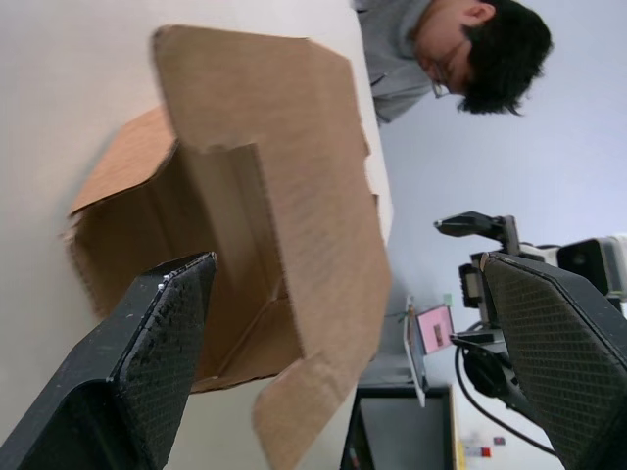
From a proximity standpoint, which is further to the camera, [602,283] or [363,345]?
[602,283]

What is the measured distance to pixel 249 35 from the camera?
8.7 cm

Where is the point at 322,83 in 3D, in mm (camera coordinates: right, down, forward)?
(3, -46, 120)

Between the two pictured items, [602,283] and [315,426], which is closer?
[315,426]

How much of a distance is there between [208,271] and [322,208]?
0.122 ft

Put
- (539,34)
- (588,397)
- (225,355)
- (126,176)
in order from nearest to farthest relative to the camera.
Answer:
(588,397)
(126,176)
(225,355)
(539,34)

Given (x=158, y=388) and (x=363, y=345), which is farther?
(x=363, y=345)

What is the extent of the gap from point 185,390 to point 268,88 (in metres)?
0.07

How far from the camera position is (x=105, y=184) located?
103 mm

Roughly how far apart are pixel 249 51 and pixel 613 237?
283mm

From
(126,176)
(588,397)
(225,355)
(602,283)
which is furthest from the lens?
(602,283)

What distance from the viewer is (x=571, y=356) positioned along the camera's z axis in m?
0.07

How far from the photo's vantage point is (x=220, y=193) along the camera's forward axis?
0.582 ft

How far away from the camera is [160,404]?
67mm

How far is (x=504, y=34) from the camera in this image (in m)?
0.83

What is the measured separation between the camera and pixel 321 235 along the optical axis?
111 mm

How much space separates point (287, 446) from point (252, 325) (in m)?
0.09

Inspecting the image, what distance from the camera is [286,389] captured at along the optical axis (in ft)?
0.31

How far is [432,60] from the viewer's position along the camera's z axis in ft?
3.08

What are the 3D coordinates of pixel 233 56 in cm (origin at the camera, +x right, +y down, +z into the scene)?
(-1.7, -3.8, 8.2)

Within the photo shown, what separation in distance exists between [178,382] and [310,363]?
39 millimetres

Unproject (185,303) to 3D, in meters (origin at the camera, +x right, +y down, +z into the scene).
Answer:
(-0.027, 0.015, 0.080)
